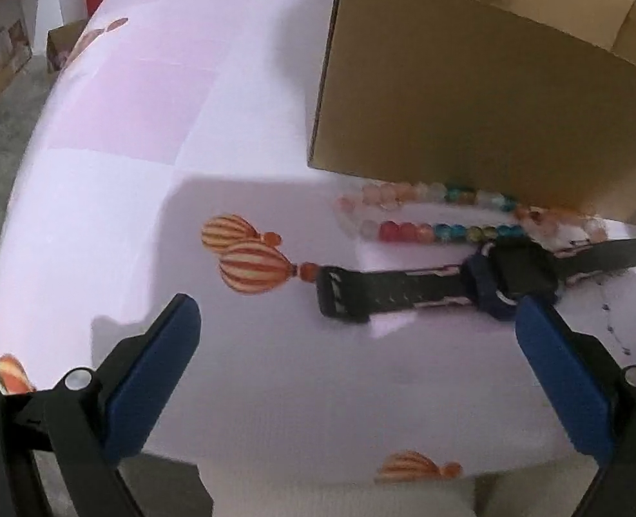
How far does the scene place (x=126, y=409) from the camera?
0.235ft

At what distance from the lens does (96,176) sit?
0.19 meters

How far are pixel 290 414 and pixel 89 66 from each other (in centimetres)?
27.5

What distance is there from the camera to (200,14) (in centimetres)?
29.4

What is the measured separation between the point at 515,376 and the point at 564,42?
0.15 meters

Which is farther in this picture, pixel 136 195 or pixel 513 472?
pixel 136 195

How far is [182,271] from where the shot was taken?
0.569 ft

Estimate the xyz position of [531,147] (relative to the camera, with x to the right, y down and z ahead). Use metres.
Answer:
(0.107, -0.053, 0.173)

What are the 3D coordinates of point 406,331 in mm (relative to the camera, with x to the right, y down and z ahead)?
(38, 33, 171)

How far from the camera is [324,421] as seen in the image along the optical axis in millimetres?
149

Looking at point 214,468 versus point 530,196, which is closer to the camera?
point 214,468

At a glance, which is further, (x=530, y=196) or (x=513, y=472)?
(x=530, y=196)

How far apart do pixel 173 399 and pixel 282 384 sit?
0.04m

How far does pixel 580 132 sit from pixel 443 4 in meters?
0.10

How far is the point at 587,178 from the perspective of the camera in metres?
0.18

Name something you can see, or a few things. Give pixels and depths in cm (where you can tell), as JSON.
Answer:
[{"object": "worktop", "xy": [151, 114], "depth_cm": 22.1}, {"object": "black watch", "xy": [486, 282], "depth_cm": 17.1}, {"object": "cardboard box", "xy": [499, 101], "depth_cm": 15.3}, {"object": "bead bracelet", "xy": [460, 217]}]

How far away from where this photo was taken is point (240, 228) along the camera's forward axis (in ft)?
0.62

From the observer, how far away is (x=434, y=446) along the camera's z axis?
0.15 metres
